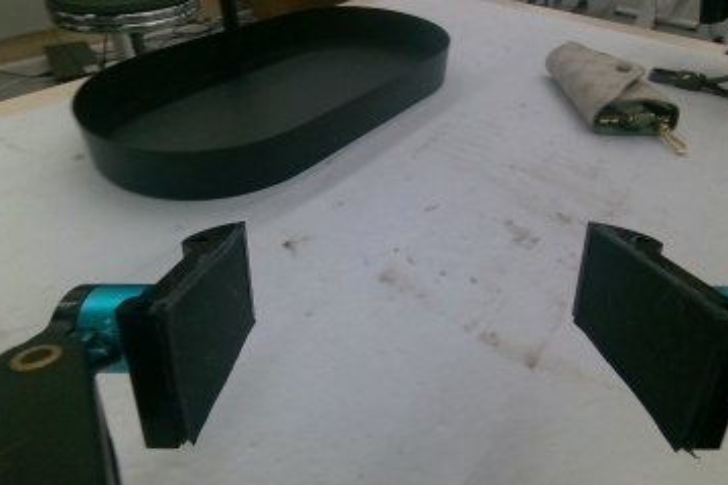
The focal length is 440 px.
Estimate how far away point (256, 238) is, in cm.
21.3
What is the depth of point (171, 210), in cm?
22.7
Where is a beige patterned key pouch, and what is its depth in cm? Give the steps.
Pixel: (621, 106)
Edge pixels: (582, 117), (639, 65)
Apparent size = √((639 - 582)² + (117 - 65)²) = 77 px
Actual size ≈ 5.7 cm
Depth = focal length · actual size / apparent size = 440 · 5.7 / 77 = 32.6 cm
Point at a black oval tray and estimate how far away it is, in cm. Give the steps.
Pixel: (209, 116)
Edge pixels: (92, 153), (447, 51)
Apparent size = √((447 - 92)² + (153 - 51)²) = 369 px
Actual size ≈ 24.8 cm
Depth = focal length · actual size / apparent size = 440 · 24.8 / 369 = 29.6 cm
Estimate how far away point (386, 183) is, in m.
0.25
